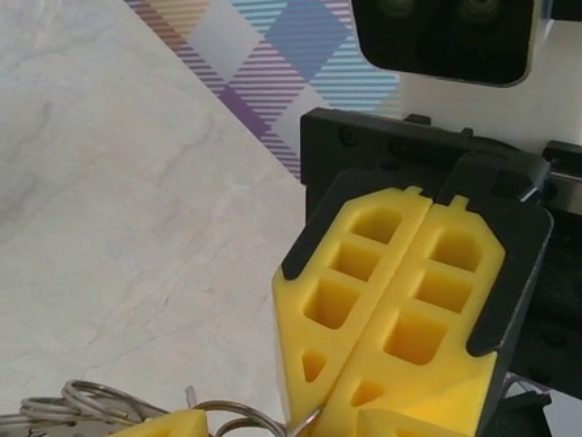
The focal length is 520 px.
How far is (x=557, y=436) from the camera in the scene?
1.287 feet

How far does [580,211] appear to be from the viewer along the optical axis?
13.6 cm

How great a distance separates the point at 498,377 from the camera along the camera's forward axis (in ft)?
0.347

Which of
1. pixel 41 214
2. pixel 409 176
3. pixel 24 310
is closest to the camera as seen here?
pixel 409 176

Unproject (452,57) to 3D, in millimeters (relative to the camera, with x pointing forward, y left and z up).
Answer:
(122, -38, 37)

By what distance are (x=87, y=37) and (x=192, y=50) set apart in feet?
0.648

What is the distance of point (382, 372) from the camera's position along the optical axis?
0.099 metres

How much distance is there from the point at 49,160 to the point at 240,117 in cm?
36.8

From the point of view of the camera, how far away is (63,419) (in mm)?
95

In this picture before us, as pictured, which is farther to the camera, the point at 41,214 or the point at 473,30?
the point at 41,214

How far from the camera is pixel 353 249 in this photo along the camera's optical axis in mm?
119

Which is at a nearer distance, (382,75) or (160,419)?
(160,419)

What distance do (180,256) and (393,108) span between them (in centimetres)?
36.1

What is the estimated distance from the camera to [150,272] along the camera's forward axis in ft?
1.441

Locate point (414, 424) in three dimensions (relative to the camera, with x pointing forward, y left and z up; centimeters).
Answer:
(8.1, -2.0, -3.3)

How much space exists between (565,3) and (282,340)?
3.59 inches

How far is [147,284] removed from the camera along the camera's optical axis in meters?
0.430

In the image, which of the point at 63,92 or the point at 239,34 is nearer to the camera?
the point at 63,92

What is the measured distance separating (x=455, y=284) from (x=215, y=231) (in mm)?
431

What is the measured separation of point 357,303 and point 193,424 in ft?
0.143

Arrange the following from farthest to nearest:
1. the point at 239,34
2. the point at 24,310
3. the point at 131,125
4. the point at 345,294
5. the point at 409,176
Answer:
the point at 239,34 > the point at 131,125 > the point at 24,310 > the point at 409,176 > the point at 345,294

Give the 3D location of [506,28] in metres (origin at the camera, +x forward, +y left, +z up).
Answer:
(0.111, -0.045, 0.040)

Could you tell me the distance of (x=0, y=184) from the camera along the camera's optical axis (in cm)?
39.8
